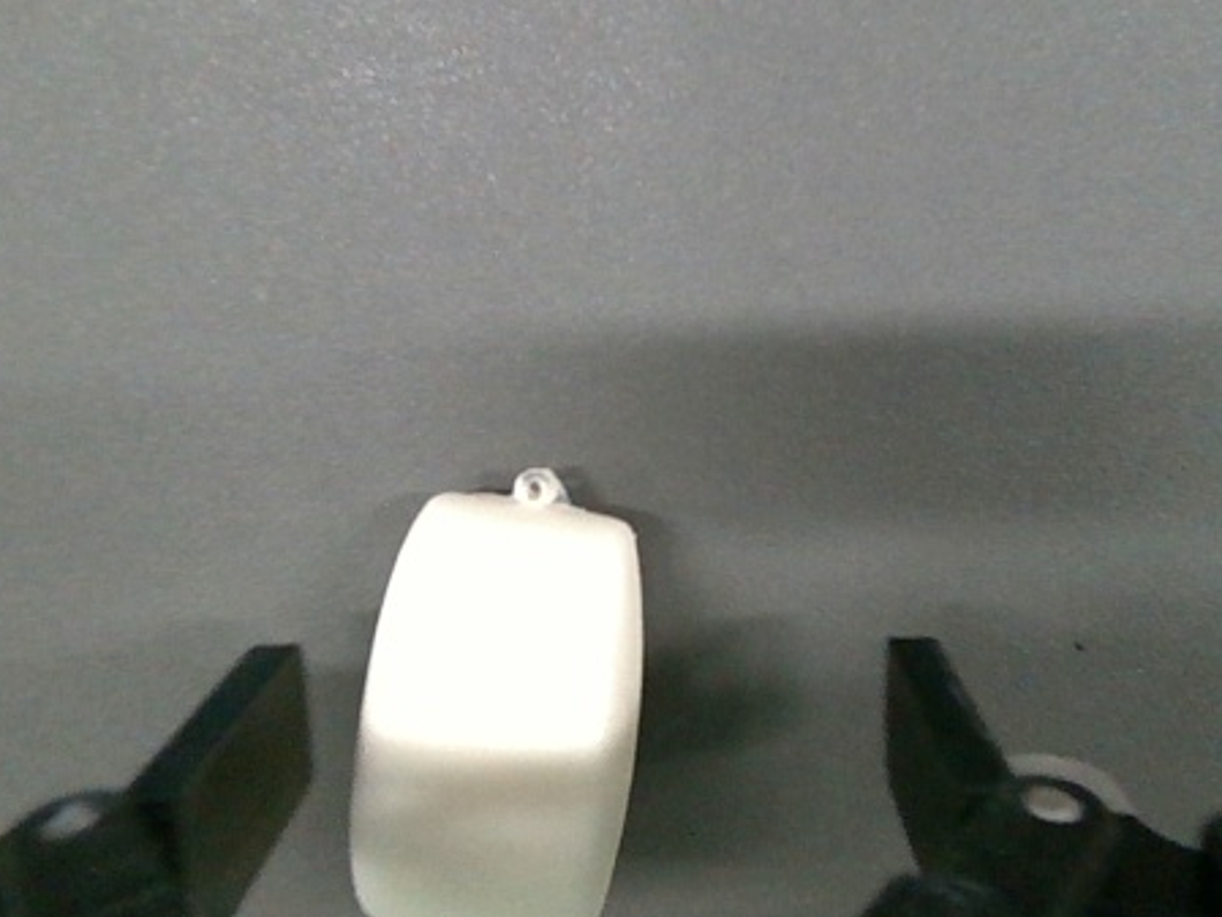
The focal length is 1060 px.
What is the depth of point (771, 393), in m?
0.162
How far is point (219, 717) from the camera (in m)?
0.130
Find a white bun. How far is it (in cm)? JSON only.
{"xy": [502, 744], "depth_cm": 12.8}
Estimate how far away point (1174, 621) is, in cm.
16.6
